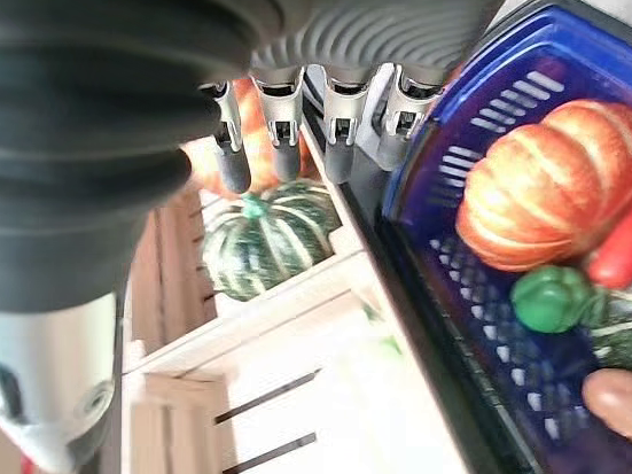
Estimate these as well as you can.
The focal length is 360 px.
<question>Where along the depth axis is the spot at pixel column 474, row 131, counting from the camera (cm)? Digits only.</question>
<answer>46.2</answer>
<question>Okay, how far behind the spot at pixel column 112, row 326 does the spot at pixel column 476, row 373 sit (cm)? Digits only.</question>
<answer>34.1</answer>
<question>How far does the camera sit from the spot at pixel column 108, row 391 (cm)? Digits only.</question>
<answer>7.4</answer>
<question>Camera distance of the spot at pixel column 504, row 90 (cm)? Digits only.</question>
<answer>42.2</answer>
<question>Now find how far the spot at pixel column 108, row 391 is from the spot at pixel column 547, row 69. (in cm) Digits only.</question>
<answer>47.1</answer>
